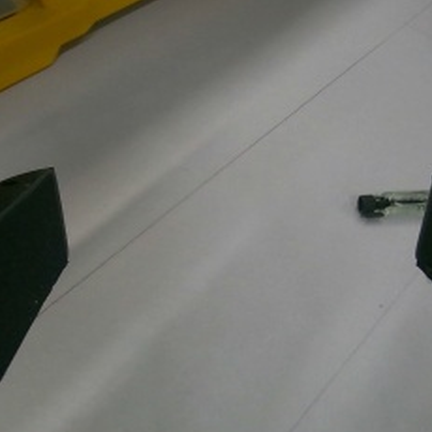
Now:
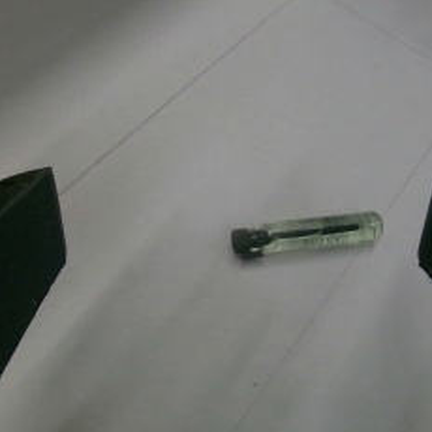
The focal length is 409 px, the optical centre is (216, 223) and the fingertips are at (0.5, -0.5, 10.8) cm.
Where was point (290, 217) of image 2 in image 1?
[404, 188]
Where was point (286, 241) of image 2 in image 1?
[402, 206]
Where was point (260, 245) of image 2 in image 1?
[382, 207]
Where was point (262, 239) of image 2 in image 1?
[384, 202]
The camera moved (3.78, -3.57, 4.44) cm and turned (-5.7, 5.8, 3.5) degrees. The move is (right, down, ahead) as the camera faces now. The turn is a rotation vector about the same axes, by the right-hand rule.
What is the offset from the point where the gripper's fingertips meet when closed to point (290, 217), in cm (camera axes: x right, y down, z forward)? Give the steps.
Match in image 1: (404, 188)
Lens distortion: small
Without the rotation = (404, 188) rotated by (5.7, -5.8, -3.5) degrees = (355, 139)
Shift in y = 139 − 217 = -78 px
Pixels from centre = 139 − 223 = -84 px
Depth = (focal length × move down − pixels from centre × move ahead) ÷ shift = (409 × (-3.57) − (-84) × 4.44) ÷ (-78) = (-1460.13 − (-372.96)) ÷ (-78) = -1087.17 ÷ (-78) = 13.9 cm
Right of the camera = (x − centre x) × depth ÷ focal length = (290 − 216) × 13.9 ÷ 409 = 2.5 cm
Down from the camera = (y − centre y) × depth ÷ focal length = (217 − 223) × 13.9 ÷ 409 = -0.2 cm
Offset = (right, down, depth) − fingertips = (2.5, -0.2, 13.9) − (0.5, -0.5, 10.8) = (2.0, 0.3, 3.1) cm
Between the fingers? no
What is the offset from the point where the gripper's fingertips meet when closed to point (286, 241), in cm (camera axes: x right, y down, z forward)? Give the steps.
Match in image 1: (402, 206)
Lens distortion: small
Without the rotation = (402, 206) rotated by (5.7, -5.8, -3.5) degrees = (353, 157)
Shift in y = 157 − 241 = -84 px
Pixels from centre = 157 − 223 = -66 px
Depth = (focal length × move down − pixels from centre × move ahead) ÷ shift = (409 × (-3.57) − (-66) × 4.44) ÷ (-84) = (-1460.13 − (-293.04)) ÷ (-84) = -1167.09 ÷ (-84) = 13.9 cm
Right of the camera = (x − centre x) × depth ÷ focal length = (286 − 216) × 13.9 ÷ 409 = 2.4 cm
Down from the camera = (y − centre y) × depth ÷ focal length = (241 − 223) × 13.9 ÷ 409 = 0.6 cm
Offset = (right, down, depth) − fingertips = (2.4, 0.6, 13.9) − (0.5, -0.5, 10.8) = (1.9, 1.1, 3.1) cm
Between the fingers? no
